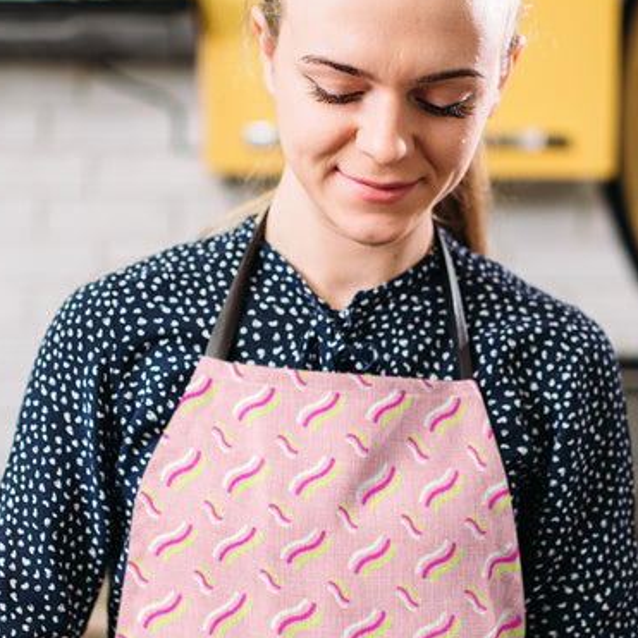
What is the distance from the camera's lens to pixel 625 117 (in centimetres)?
252

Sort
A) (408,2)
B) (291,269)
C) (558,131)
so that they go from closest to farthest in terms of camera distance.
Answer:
(408,2), (291,269), (558,131)

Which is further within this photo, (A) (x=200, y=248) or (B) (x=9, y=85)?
(B) (x=9, y=85)

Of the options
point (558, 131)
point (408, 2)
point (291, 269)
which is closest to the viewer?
point (408, 2)

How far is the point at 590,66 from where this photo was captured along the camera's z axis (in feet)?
7.32

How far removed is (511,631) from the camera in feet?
3.41

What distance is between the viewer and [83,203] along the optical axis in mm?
2500

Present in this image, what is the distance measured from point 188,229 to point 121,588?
150 centimetres

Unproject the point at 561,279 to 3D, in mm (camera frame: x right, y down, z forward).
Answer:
(479, -77, 2536)

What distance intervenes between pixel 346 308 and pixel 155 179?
1.46m

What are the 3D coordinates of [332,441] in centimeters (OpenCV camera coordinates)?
(1, 10, 105)

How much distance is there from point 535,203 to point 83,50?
913mm

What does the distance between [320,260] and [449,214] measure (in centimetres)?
22

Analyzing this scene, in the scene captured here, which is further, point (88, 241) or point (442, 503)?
point (88, 241)

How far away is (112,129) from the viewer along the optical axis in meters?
2.50

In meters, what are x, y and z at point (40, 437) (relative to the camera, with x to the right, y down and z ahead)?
(-0.23, 0.10, 1.05)

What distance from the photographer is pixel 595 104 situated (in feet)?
7.35

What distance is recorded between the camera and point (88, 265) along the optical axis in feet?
8.21

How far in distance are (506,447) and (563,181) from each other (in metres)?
1.54

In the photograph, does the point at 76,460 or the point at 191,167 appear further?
the point at 191,167

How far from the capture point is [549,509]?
42.6 inches

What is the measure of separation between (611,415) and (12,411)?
5.38ft

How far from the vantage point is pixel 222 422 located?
41.8 inches
